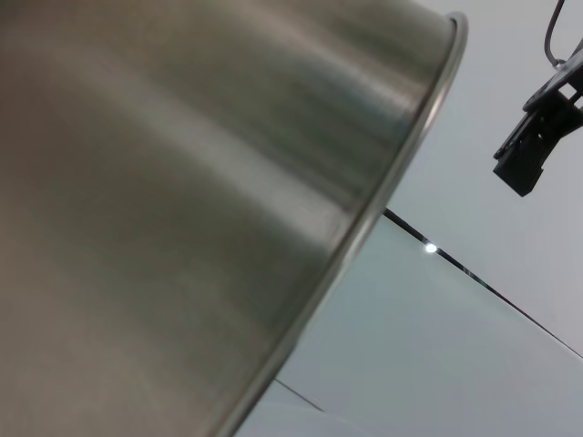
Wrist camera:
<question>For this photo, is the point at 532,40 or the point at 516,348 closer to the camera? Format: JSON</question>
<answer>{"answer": "point at 532,40"}</answer>
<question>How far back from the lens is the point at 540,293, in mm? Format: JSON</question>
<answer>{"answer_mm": 902}</answer>
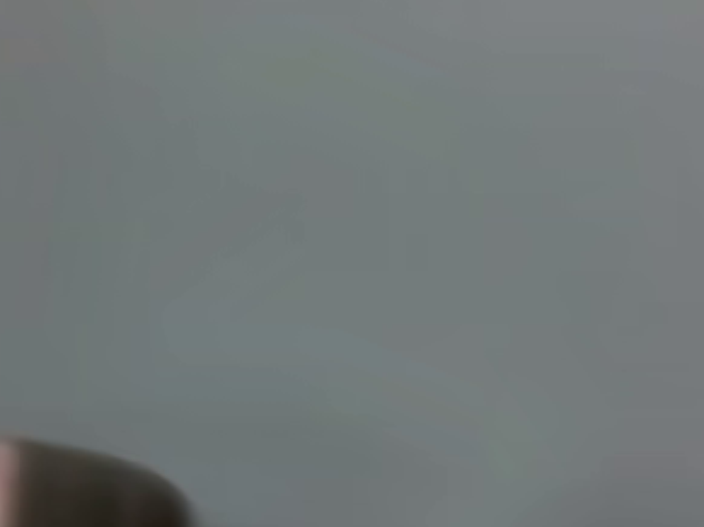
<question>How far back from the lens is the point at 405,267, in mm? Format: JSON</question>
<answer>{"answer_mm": 580}</answer>
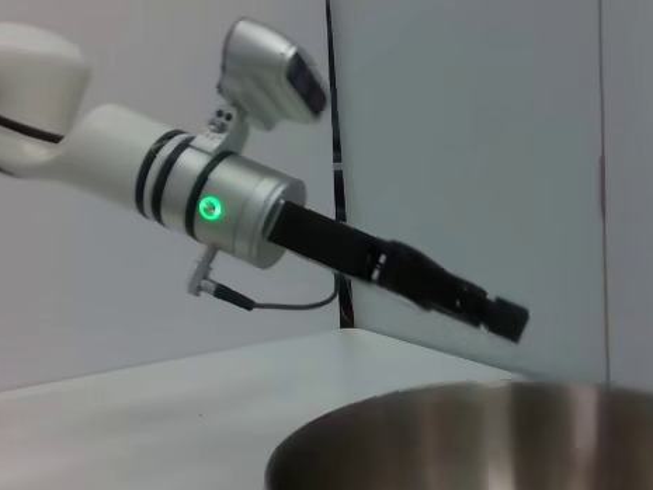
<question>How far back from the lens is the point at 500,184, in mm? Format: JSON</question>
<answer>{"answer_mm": 790}</answer>
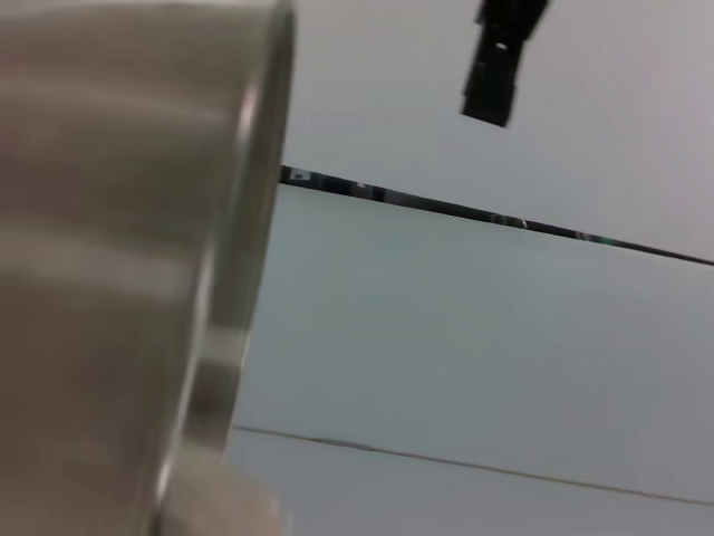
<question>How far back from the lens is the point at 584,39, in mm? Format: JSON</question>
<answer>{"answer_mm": 751}</answer>
